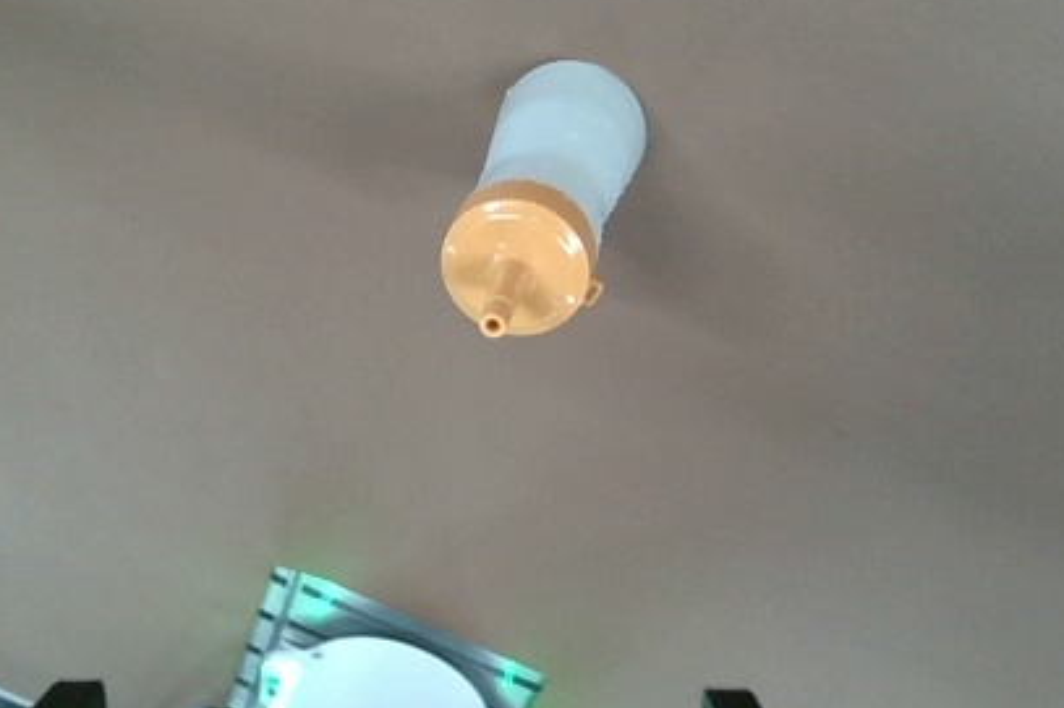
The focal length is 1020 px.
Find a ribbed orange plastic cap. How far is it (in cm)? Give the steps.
Pixel: (516, 265)
Edges: (442, 266), (595, 248)
Apparent size = sqrt((595 - 442)^2 + (266 - 248)^2) = 154 px
Real size ≈ 5.4 cm
Distance from the camera = focal length * real size / apparent size = 1020 * 5.4 / 154 = 35.8 cm
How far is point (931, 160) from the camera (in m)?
0.456
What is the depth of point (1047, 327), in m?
0.482
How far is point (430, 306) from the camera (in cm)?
55.1
